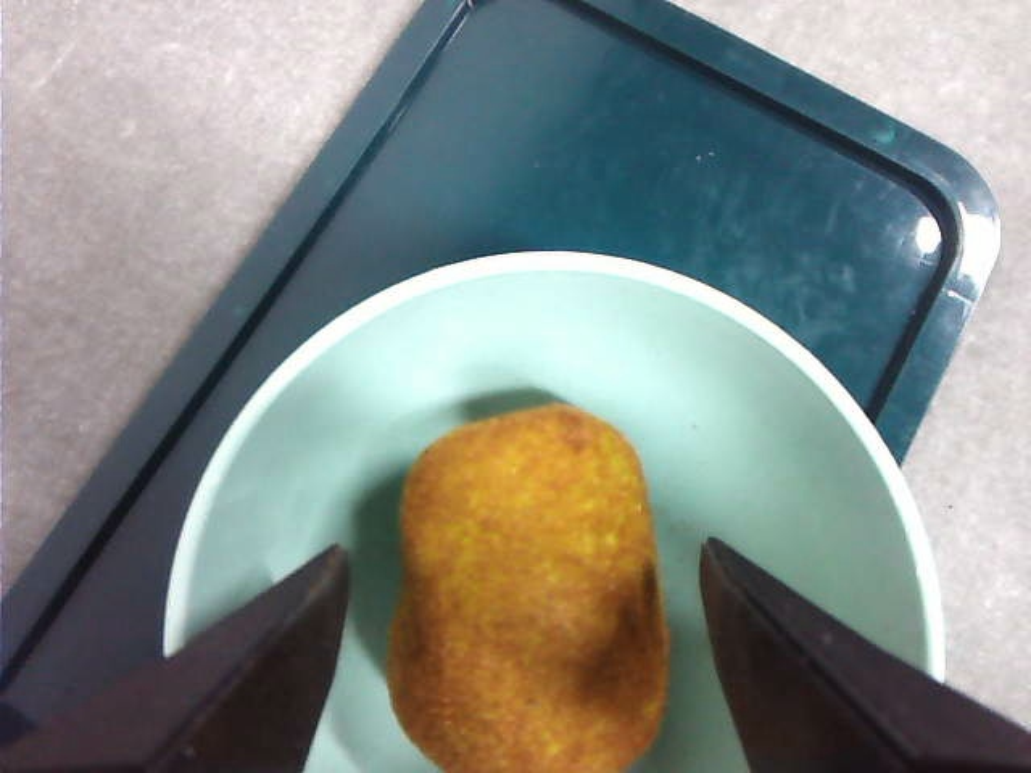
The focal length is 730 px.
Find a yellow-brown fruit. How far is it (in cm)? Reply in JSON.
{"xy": [532, 604], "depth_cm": 12.6}
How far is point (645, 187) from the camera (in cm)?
19.2
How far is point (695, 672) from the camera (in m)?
0.163
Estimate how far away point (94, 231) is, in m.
0.189
